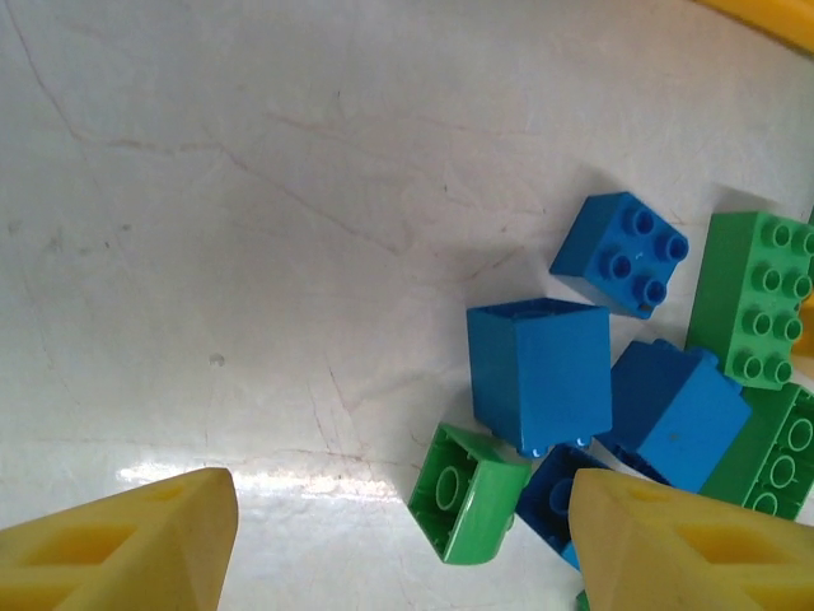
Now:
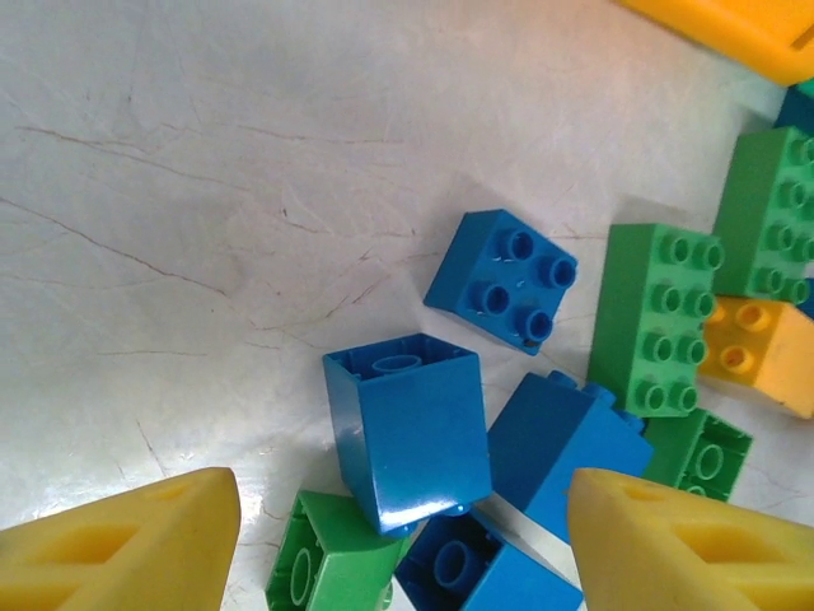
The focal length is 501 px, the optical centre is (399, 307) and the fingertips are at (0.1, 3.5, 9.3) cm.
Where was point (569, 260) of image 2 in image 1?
[681, 238]
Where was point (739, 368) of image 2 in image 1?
out of view
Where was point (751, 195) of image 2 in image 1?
out of view
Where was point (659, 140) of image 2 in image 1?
[760, 139]
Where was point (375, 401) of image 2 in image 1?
[527, 339]
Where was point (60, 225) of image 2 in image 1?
[283, 190]
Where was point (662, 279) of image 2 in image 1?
[762, 261]
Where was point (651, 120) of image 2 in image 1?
[754, 121]
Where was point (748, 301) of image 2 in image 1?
out of view
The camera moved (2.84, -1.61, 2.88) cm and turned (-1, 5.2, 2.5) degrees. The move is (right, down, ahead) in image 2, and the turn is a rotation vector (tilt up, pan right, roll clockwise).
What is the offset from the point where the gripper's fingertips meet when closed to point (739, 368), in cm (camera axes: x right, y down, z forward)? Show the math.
Match in image 1: out of view, so can't triangulate
Depth by eye ≈ 17.0 cm
Right of the camera ≈ 11.7 cm
Down from the camera ≈ 2.1 cm
Offset = (right, down, depth) - fingertips = (11.7, 2.1, 17.0) - (0.1, 3.5, 9.3) = (11.6, -1.4, 7.7) cm
If I closed now, would that point be between the fingertips? no
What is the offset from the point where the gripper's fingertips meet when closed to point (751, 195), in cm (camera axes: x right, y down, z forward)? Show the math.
Match in image 1: out of view, so can't triangulate
Depth by eye ≈ 18.4 cm
Right of the camera ≈ 13.1 cm
Down from the camera ≈ -4.2 cm
Offset = (right, down, depth) - fingertips = (13.1, -4.2, 18.4) - (0.1, 3.5, 9.3) = (13.0, -7.7, 9.1) cm
If I closed now, would that point be between the fingertips? no
